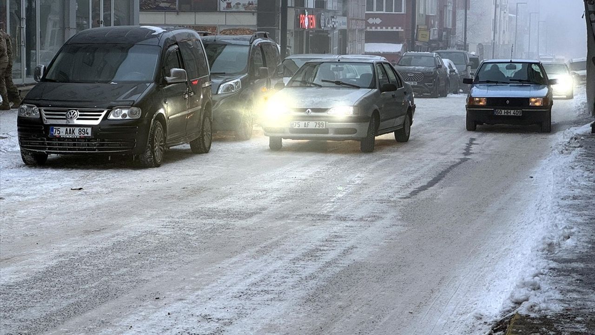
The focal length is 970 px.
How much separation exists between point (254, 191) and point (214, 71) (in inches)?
307

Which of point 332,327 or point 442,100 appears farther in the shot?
point 442,100

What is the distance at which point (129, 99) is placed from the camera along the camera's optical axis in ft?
43.2

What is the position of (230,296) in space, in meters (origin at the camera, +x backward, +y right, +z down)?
(-6.33, -0.44, 0.85)

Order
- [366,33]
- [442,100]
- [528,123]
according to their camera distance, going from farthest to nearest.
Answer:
1. [366,33]
2. [442,100]
3. [528,123]

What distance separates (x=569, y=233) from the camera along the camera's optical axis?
773 centimetres

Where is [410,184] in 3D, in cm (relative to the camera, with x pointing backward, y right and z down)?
(-1186, 138, 20)

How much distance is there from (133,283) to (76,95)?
7.06 m

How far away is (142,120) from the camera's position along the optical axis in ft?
43.1

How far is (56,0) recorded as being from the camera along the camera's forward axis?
27109 millimetres

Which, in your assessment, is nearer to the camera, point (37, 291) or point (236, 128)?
point (37, 291)

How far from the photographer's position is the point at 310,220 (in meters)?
9.21

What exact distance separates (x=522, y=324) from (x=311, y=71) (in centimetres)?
1181

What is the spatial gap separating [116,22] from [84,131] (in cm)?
1910

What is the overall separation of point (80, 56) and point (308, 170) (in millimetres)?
3970

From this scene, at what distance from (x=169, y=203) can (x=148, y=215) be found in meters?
0.80

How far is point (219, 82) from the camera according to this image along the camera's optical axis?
17.5 m

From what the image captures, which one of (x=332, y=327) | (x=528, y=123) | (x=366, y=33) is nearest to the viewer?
(x=332, y=327)

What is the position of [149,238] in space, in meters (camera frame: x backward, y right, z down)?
(-8.25, -1.26, 0.61)

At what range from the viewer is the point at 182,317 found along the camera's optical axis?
582 cm

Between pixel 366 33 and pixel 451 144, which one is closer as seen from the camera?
pixel 451 144

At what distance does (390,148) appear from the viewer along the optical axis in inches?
645

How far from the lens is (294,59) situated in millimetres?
23766
